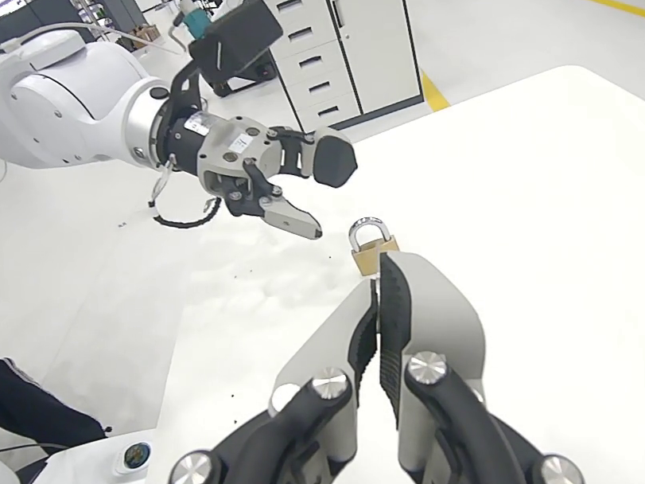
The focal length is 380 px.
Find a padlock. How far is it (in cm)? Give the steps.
Pixel: (367, 254)
Endpoints: (352, 254), (391, 235)
Size in the image = √((391 − 352)² + (254 − 235)²) = 43 px
Real size ≈ 4.1 cm
Distance = focal length × real size / size in the image = 380 × 4.1 / 43 = 36.2 cm
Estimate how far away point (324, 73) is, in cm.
181.3
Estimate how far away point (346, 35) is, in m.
1.714
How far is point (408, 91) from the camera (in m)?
1.967
